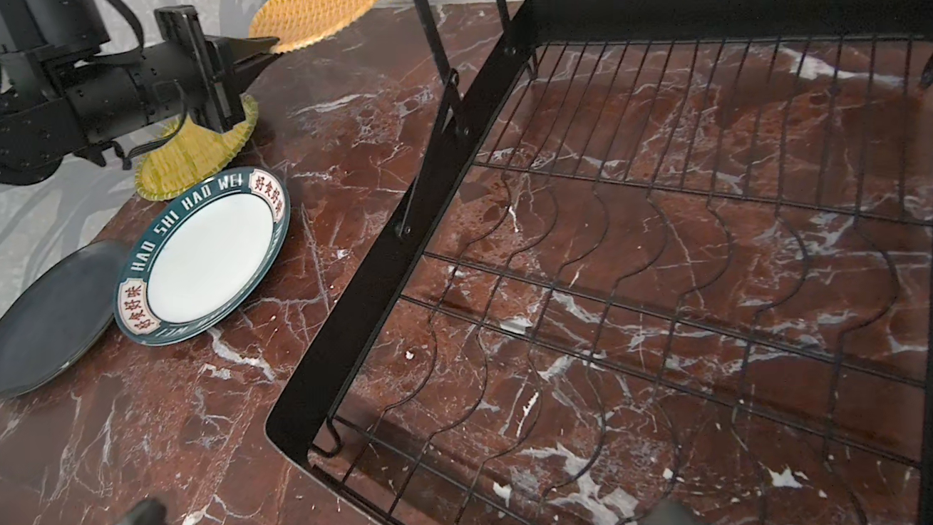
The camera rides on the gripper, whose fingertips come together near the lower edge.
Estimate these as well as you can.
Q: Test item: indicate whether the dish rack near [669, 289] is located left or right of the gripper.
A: Looks like right.
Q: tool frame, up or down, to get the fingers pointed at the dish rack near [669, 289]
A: The gripper should go down.
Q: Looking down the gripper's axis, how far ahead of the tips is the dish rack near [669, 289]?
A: 8in ahead.
